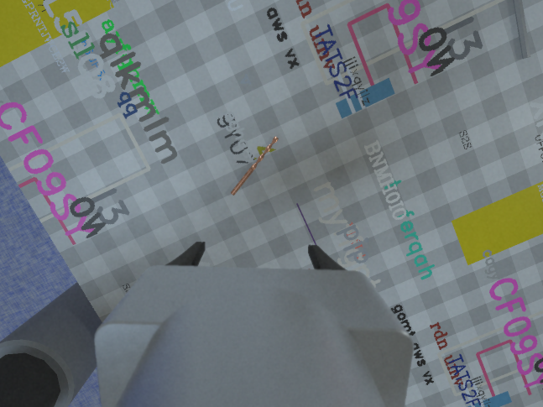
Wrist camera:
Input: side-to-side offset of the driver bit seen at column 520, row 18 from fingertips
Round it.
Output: 8 inches to the right, more or less.
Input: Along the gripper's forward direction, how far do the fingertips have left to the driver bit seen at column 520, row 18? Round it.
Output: 3 inches along the approach axis.
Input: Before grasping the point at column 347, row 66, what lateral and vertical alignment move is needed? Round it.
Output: Shift it 3 inches to the right and 5 inches up.
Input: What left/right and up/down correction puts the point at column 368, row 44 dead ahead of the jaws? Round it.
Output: Shift 4 inches to the right and 6 inches up.
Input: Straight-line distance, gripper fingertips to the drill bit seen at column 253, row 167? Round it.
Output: 3 inches.
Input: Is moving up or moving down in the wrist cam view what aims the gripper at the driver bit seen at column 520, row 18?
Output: That's a move up.
